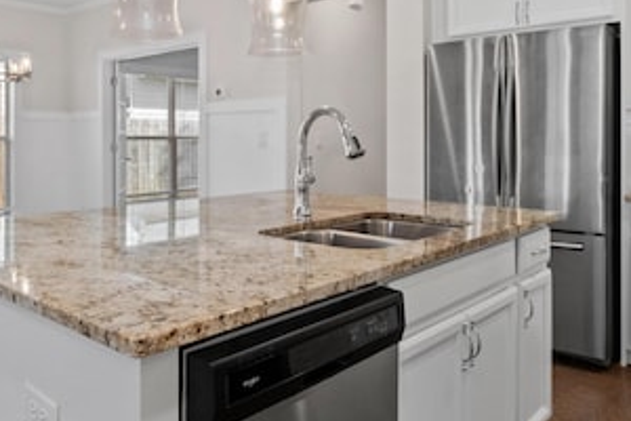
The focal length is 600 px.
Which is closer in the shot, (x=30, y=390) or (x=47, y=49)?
(x=30, y=390)

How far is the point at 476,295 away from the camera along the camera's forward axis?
6.70 ft

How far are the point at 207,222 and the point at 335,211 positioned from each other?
0.63m

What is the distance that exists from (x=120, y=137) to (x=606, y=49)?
4781 mm

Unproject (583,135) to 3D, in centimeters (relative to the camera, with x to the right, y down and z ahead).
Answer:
(135, -42, 348)

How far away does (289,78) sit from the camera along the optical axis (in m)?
4.72

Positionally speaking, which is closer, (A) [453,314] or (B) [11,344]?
(B) [11,344]

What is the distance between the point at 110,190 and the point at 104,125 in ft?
2.45

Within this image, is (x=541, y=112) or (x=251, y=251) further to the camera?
(x=541, y=112)

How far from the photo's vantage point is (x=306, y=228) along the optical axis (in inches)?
85.9

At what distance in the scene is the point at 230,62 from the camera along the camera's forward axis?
195 inches

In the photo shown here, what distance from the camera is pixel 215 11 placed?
197 inches

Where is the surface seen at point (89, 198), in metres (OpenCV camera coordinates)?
(-2.63, -0.12, 6.62)

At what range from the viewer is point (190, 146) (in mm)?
7884

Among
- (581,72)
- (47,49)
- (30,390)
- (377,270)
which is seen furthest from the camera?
(47,49)

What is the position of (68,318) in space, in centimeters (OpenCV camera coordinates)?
(-42, 19, 99)

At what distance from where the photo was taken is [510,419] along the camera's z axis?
2.35 m

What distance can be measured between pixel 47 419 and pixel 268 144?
12.6 feet

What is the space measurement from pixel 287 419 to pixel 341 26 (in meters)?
4.04

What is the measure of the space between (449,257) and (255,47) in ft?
4.17

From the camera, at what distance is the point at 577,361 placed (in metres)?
3.72

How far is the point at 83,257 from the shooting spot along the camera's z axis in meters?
1.43

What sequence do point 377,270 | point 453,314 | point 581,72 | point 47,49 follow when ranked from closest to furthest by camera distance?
1. point 377,270
2. point 453,314
3. point 581,72
4. point 47,49
